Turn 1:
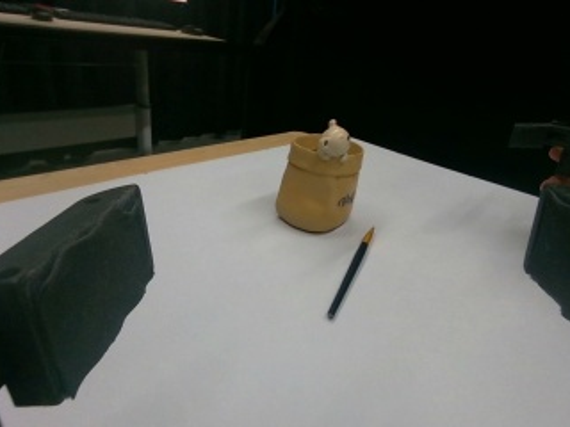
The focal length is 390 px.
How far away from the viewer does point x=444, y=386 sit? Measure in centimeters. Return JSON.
{"result_cm": 22.1}
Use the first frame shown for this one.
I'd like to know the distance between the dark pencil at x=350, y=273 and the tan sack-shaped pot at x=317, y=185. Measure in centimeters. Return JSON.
{"result_cm": 8.8}
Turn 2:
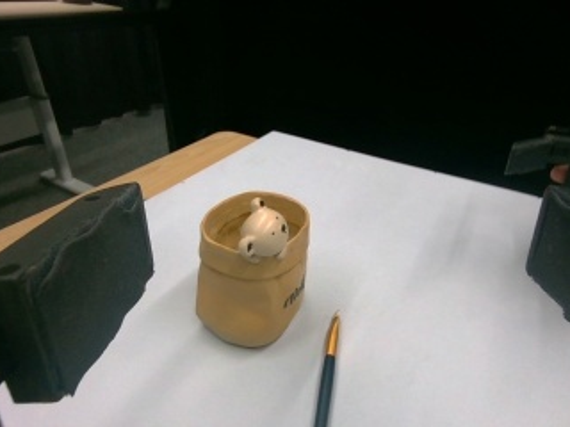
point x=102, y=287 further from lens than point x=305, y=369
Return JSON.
{"result": false}
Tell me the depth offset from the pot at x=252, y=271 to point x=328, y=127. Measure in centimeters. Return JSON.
{"result_cm": 70.2}
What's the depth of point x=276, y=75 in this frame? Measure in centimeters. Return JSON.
{"result_cm": 101.2}
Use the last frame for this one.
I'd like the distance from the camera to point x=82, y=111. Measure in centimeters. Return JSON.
{"result_cm": 219.7}
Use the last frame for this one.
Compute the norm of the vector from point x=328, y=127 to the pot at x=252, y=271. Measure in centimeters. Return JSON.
{"result_cm": 75.4}
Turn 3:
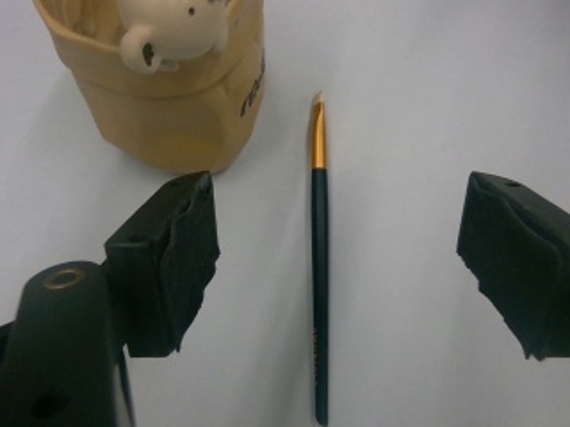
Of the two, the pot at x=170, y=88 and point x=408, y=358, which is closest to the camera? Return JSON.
{"result": "pot at x=170, y=88"}
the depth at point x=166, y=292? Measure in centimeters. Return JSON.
{"result_cm": 7.9}
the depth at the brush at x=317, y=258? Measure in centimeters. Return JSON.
{"result_cm": 17.3}
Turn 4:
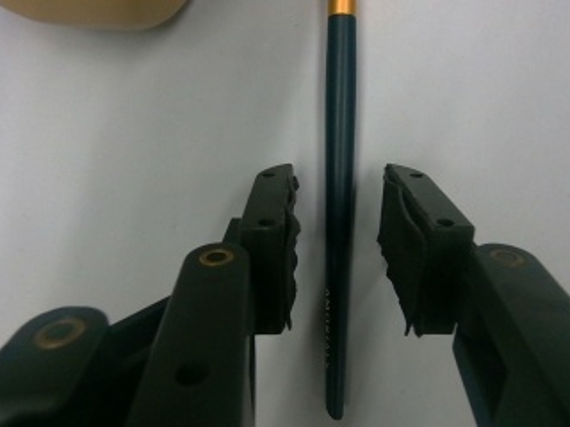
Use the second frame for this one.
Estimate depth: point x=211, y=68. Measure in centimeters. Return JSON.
{"result_cm": 121.4}
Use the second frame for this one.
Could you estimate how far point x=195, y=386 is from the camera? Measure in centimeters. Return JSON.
{"result_cm": 24.1}
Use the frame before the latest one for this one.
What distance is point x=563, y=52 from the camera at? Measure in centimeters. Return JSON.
{"result_cm": 21.1}
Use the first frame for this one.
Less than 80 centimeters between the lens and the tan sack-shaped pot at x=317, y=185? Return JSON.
{"result": true}
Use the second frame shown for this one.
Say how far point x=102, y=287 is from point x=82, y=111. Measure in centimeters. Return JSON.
{"result_cm": 245.0}
